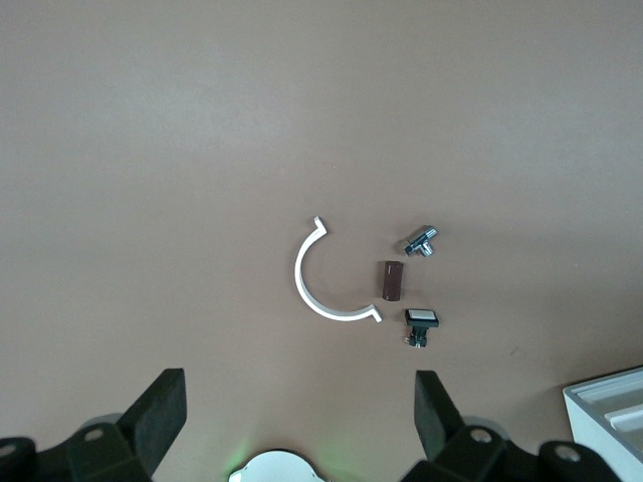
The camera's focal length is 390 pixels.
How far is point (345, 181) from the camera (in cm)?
61.7
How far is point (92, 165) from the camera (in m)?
0.622
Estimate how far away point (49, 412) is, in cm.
71.7
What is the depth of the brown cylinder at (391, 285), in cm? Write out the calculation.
Physical size: about 6.4 cm
Edge pixels: (390, 301), (394, 262)
Apparent size = sqrt((394 - 390)^2 + (301 - 262)^2) = 39 px
Distance from the camera = focal length * physical size / apparent size = 390 * 6.4 / 39 = 64.0 cm
